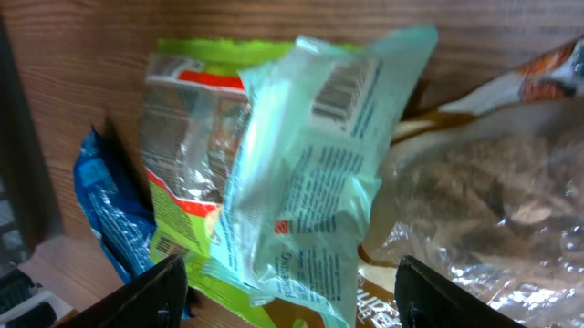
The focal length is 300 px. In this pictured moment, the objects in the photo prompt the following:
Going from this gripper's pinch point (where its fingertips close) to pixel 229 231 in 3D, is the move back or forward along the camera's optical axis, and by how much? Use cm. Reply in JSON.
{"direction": "forward", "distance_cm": 2.8}

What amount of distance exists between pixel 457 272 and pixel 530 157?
50 mm

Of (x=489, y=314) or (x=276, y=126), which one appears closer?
(x=489, y=314)

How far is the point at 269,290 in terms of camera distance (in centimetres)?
12.2

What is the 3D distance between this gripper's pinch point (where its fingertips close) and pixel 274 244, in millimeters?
22

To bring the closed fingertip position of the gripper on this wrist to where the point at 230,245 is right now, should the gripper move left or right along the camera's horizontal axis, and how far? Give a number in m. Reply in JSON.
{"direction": "left", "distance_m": 0.025}

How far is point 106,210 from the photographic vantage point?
0.244 metres

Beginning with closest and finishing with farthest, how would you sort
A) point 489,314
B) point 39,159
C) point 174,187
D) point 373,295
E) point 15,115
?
point 489,314
point 373,295
point 174,187
point 15,115
point 39,159

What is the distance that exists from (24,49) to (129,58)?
0.162 m

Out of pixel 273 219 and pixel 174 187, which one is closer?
pixel 273 219

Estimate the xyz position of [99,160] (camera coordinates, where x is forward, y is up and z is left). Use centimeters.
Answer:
(24.4, 0.1, 15.8)

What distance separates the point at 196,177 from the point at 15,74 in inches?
11.83

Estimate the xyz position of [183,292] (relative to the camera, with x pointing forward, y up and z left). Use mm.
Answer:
(96, -43, 34)

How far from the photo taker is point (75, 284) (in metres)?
0.429

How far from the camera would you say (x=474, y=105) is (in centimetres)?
12.2

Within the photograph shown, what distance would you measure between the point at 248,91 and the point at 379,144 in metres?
0.064

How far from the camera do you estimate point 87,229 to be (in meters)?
0.351

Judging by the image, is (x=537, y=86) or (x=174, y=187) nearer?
(x=537, y=86)

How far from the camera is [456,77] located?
0.129m

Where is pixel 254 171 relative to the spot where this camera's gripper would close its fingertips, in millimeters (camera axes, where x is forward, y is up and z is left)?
(12, 31, 12)

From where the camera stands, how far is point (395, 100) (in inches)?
4.01

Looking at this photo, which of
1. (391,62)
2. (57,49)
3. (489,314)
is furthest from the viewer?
(57,49)

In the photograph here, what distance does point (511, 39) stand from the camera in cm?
11.6

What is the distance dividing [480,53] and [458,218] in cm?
6.9

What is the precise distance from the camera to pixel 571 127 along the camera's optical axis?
9.8 centimetres

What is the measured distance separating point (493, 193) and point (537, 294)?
3.7 cm

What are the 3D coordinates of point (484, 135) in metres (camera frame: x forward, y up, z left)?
(0.116, 0.011, -0.077)
